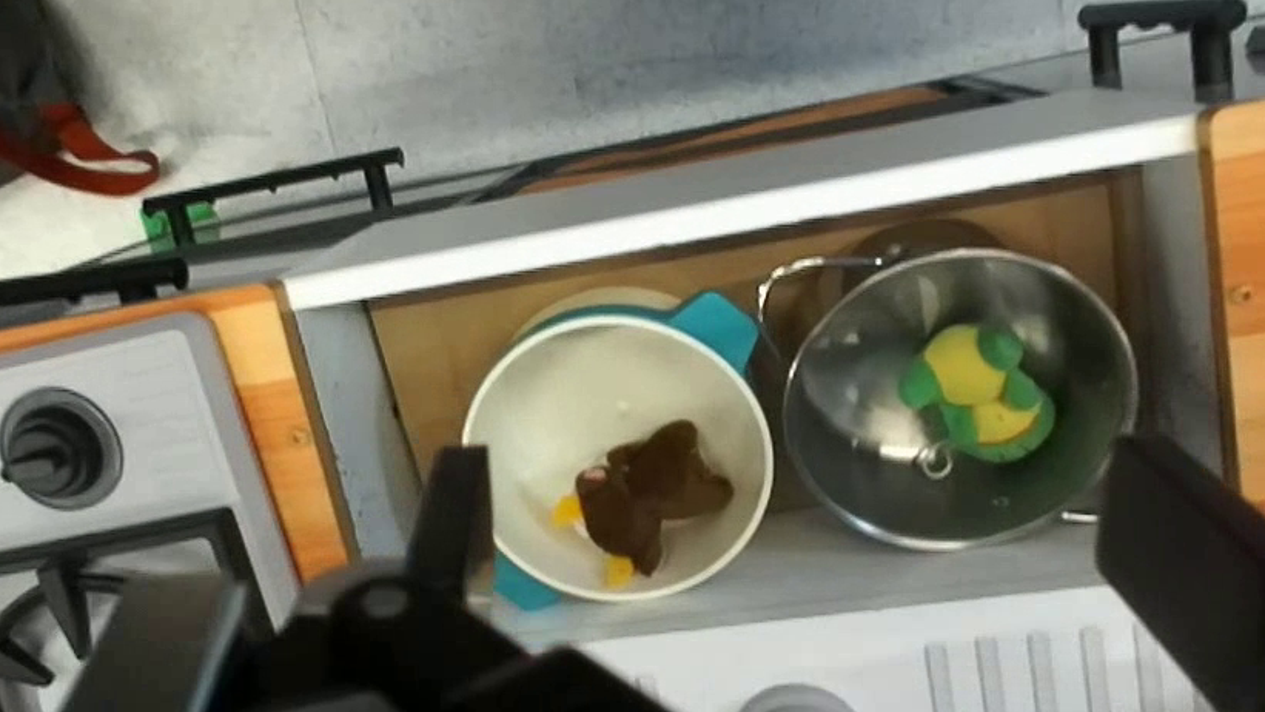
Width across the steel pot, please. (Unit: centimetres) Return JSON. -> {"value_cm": 13.8}
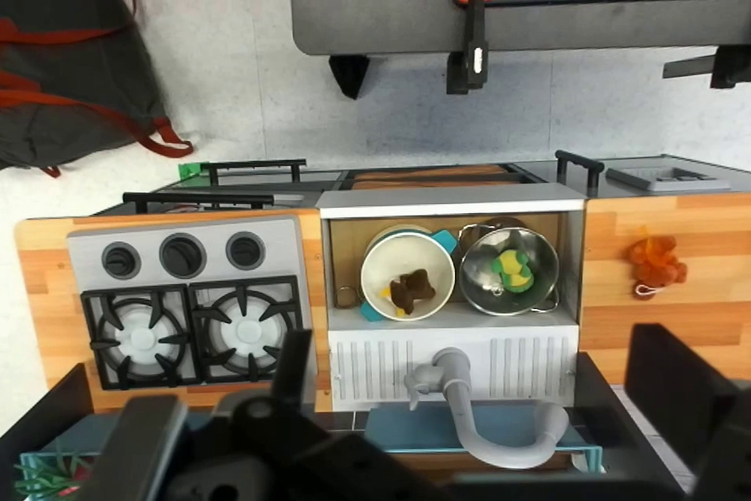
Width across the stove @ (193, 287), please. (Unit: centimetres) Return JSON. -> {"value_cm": 29.0}
